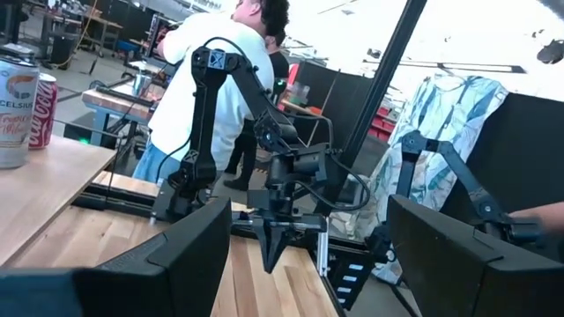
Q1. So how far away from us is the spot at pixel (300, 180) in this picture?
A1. 20.5 inches

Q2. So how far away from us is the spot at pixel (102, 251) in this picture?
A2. 20.8 inches

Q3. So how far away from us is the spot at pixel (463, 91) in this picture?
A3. 85.8 inches

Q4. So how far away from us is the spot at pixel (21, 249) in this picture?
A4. 12.0 inches

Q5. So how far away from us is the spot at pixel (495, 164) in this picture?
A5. 76.4 inches

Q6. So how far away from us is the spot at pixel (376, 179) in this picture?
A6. 112.9 inches

